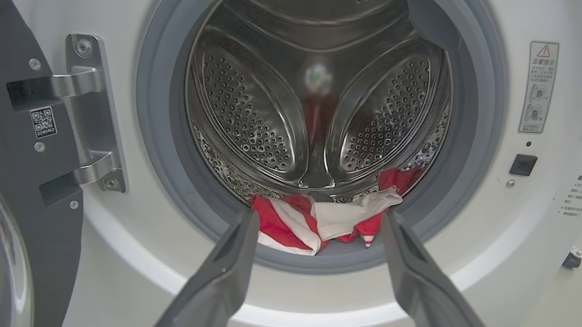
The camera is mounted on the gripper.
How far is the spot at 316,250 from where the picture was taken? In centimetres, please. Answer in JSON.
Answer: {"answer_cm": 35.0}
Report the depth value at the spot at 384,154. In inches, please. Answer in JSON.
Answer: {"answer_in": 25.5}
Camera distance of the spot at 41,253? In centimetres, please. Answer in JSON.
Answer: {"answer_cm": 24.3}
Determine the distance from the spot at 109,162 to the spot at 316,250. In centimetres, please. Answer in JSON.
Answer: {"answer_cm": 22.5}
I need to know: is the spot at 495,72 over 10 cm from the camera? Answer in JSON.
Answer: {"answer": true}
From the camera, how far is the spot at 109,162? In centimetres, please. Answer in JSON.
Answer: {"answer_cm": 29.8}
